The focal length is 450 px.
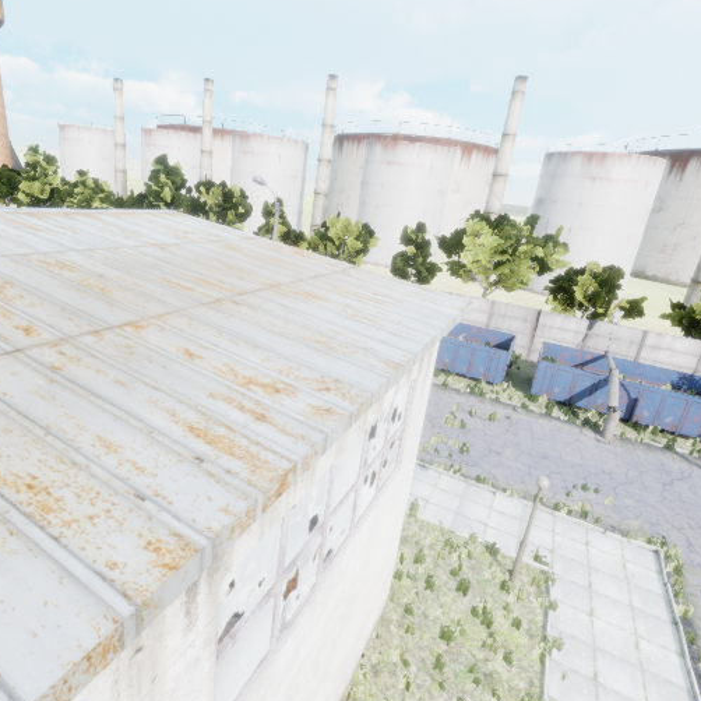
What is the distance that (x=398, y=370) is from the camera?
535 centimetres

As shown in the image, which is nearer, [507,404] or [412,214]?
[507,404]

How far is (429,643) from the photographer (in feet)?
36.7

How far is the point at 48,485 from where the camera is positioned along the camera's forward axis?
2.52 metres

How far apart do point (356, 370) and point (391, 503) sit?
509 centimetres

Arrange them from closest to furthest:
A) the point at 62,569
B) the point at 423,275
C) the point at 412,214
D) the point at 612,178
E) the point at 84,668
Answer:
the point at 84,668 < the point at 62,569 < the point at 423,275 < the point at 612,178 < the point at 412,214

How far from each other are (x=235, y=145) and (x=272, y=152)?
7292mm

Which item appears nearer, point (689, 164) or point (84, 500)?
point (84, 500)

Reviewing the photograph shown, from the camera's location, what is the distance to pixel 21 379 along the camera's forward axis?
3.38 meters

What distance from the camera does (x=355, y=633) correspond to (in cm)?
911

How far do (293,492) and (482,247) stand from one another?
33.0 metres

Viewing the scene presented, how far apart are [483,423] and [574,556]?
828 centimetres

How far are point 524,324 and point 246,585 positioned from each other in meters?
27.3

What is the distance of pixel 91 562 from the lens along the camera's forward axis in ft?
7.10

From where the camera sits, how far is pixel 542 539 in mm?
15326

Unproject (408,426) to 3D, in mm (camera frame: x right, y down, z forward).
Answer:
(1079, 1449, 8793)

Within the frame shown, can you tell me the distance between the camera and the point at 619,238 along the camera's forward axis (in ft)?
181

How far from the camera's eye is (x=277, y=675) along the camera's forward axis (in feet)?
17.6

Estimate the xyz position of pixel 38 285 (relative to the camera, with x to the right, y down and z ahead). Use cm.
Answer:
(-384, -80, 517)

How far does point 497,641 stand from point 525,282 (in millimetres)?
29007

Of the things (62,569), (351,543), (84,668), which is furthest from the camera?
(351,543)

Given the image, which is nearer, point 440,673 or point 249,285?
point 249,285

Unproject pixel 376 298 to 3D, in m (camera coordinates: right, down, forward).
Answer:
(0.44, -0.97, 8.15)
